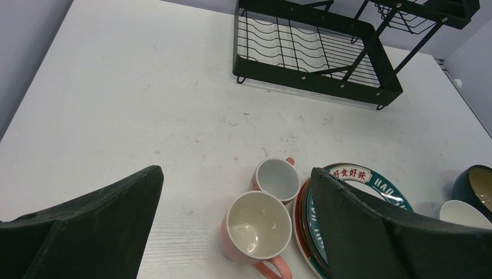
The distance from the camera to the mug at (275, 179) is 38.9 cm.
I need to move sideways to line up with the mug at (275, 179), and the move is 5.2 cm right.
